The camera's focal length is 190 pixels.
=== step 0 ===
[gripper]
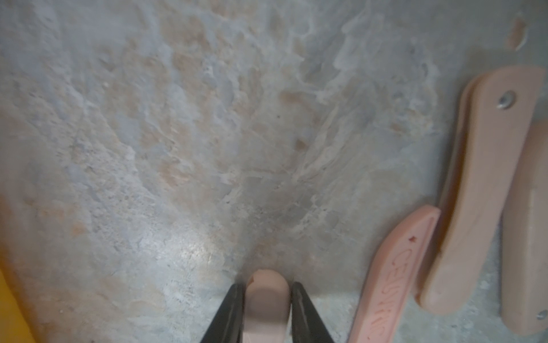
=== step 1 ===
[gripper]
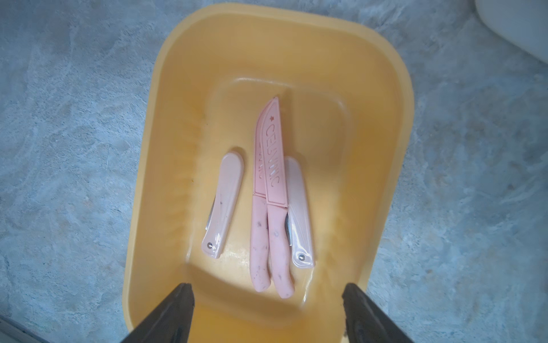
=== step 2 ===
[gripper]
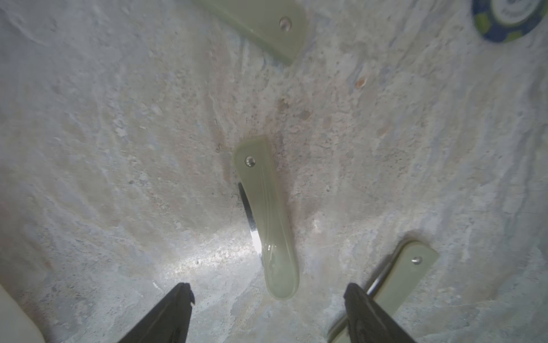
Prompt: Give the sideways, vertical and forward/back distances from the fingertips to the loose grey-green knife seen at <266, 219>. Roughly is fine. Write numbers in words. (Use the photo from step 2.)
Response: zero centimetres to the left, then two centimetres up, then three centimetres forward

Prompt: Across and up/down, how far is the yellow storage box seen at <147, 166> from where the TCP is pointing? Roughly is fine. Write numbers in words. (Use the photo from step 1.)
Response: nine centimetres to the left, then three centimetres up

